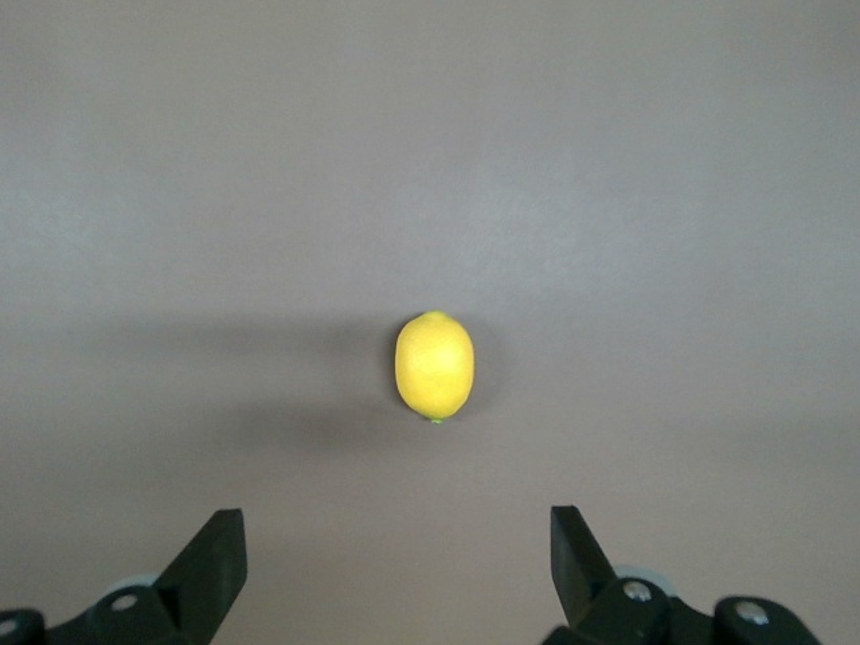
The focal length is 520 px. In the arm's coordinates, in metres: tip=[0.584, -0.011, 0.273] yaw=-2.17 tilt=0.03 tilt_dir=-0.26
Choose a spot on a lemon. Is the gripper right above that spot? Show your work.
Lemon: pixel (434, 356)
Going straight down, the gripper lands at: (419, 382)
Offset right in the picture ≈ 0.012 m
Offset up in the picture ≈ 0.019 m
Picture right, in the arm's axes = (cos(yaw), sin(yaw)) = (cos(-2.17), sin(-2.17)) = (-0.564, -0.826)
Picture up, in the arm's axes = (-sin(yaw), cos(yaw)) = (0.826, -0.564)
Move = offset right × picture right + offset up × picture up = 0.012 × (-0.564, -0.826) + 0.019 × (0.826, -0.564) = (0.009, -0.021) m
New position = tip + move = (0.584, -0.011) + (0.009, -0.021) = (0.593, -0.032) m
Length of the move = √(0.009² + (-0.021)²) = 0.023 m
Lined up (within 0.02 m)? 0.023 ≥ 0.02, so no
